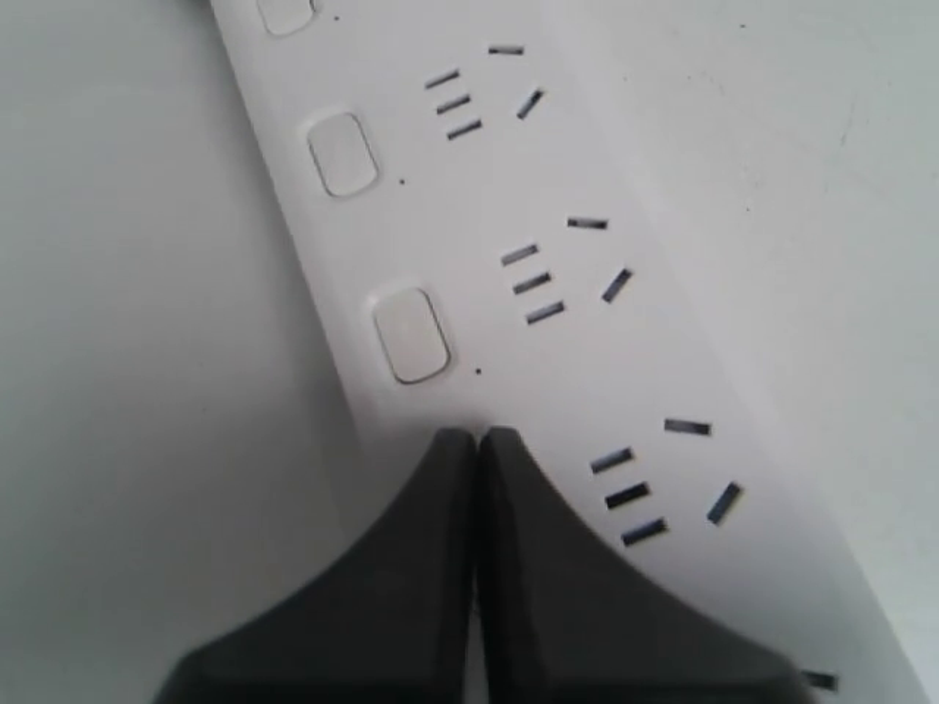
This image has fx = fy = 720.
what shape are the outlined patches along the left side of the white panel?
they're rectangles with rounded corners.
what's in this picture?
a long white panel with dark slots and rounded outlines lies on a pale surface, with dark gripper fingers at the bottom of the view.
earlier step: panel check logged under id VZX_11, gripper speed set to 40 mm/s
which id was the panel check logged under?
it was logged under VZX_11.
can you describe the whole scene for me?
a white strip-like panel runs diagonally from the upper left to the lower right across a plain pale surface. it has a repeating pattern of short dark slots, small dots and rounded outlines. a pair of dark gripper fingers reaches in from the bottom, with their tips close together.
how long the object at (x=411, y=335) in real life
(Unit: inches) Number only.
0.6
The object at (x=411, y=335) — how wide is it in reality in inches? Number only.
0.4
